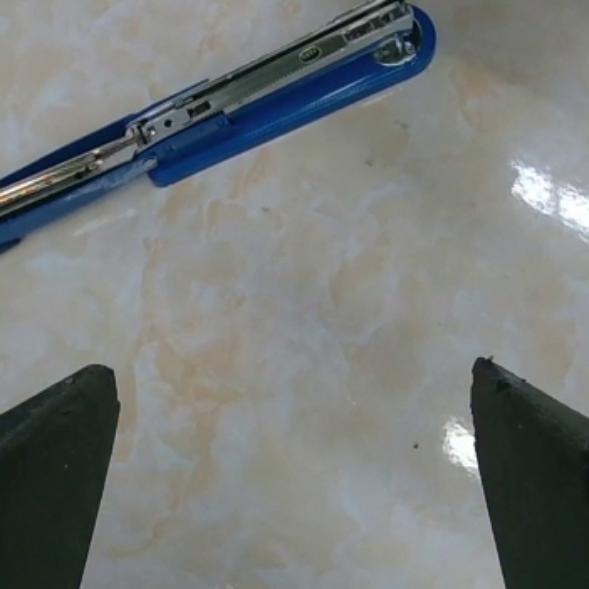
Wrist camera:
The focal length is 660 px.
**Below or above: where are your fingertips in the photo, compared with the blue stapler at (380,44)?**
In the photo, the fingertips are below the blue stapler at (380,44).

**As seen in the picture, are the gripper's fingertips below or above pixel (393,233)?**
The gripper's fingertips appear below pixel (393,233) in the picture.

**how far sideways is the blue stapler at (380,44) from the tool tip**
4.0 cm right, more or less.

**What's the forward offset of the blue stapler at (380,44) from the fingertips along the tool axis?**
19.5 cm from the fingertips.

